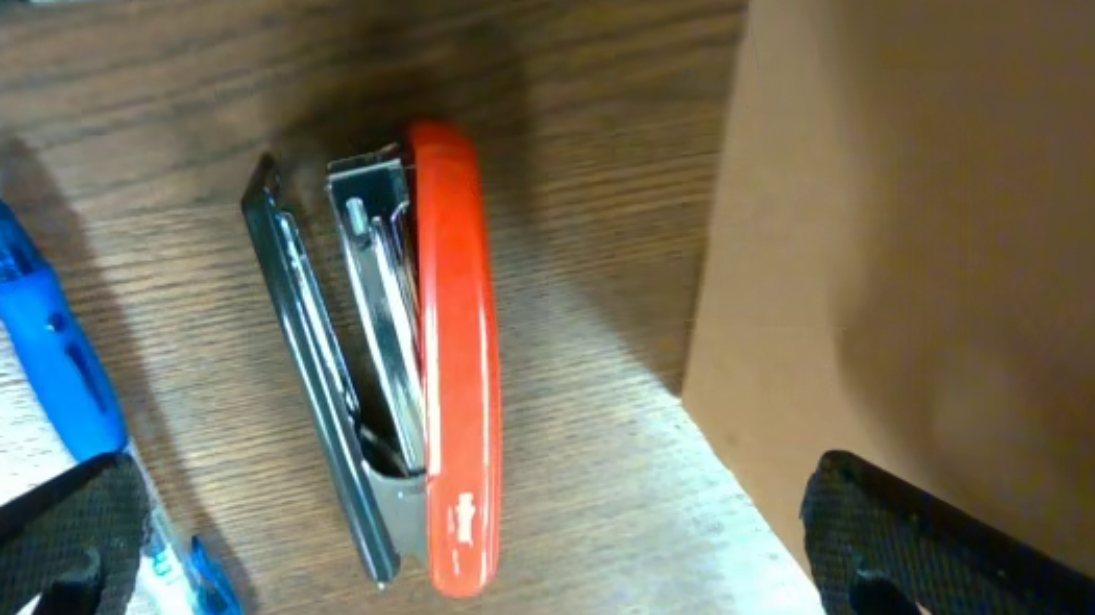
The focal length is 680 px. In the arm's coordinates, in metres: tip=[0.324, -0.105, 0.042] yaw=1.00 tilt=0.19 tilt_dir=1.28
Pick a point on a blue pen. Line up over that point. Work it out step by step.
Blue pen: at (182, 578)
Going straight down, the gripper lands at: (445, 354)
Offset right in the picture ≈ -0.061 m
Offset up in the picture ≈ -0.064 m
Picture right, in the arm's axes = (cos(yaw), sin(yaw)) = (cos(1.00), sin(1.00)) = (0.540, 0.841)
Picture up, in the arm's axes = (-sin(yaw), cos(yaw)) = (-0.841, 0.540)
Move = offset right · picture right + offset up · picture up = -0.061 · (0.540, 0.841) + (-0.064) · (-0.841, 0.540) = (0.021, -0.086) m
New position = tip + move = (0.324, -0.105) + (0.021, -0.086) = (0.345, -0.191) m
Length of the move = √(0.021² + (-0.086)²) = 0.089 m
Lined up to begin with (within 0.02 m)? 0.089 ≥ 0.02, so no
